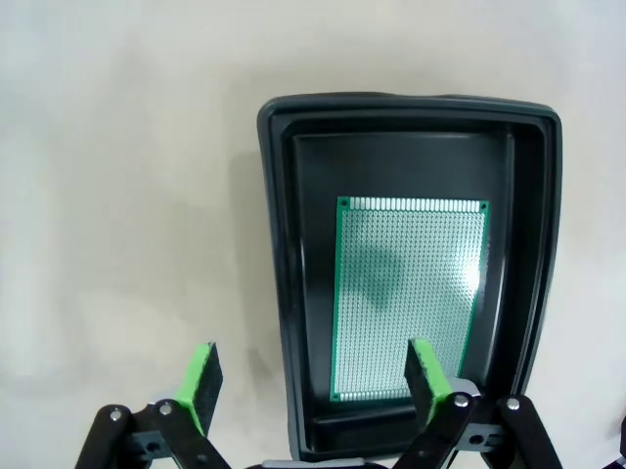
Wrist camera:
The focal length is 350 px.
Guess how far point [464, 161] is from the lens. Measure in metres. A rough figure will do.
Roughly 0.16 m from the viewpoint.
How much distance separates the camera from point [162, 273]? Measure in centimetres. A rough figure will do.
I'd say 17 cm.
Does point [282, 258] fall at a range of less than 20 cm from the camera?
Yes
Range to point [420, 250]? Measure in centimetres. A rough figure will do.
Its depth is about 18 cm.
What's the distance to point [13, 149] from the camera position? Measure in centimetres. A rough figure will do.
About 15 cm.
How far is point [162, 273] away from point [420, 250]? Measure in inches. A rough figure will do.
roughly 5 in
